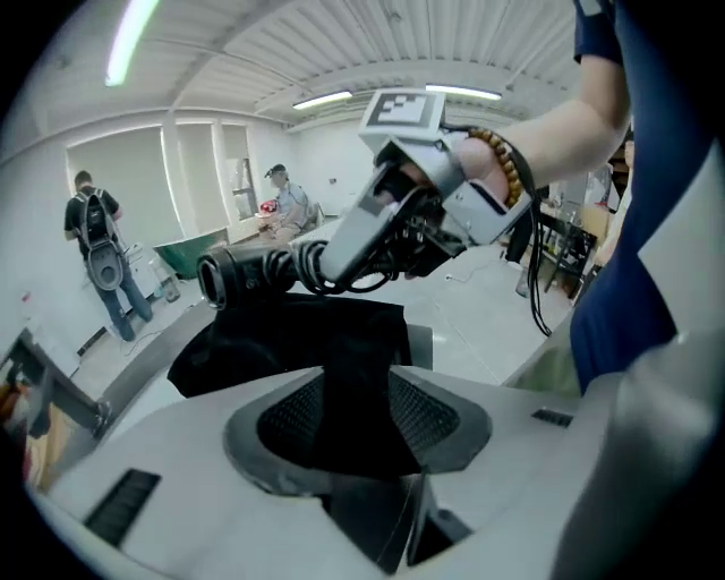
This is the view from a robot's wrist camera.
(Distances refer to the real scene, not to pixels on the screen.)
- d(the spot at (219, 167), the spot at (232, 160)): 1.4 ft.
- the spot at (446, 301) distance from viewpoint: 5.2 ft.
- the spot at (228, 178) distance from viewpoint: 9.0 ft.
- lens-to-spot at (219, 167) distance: 8.1 ft.
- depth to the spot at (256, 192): 11.7 ft.
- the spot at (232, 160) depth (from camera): 8.9 ft.
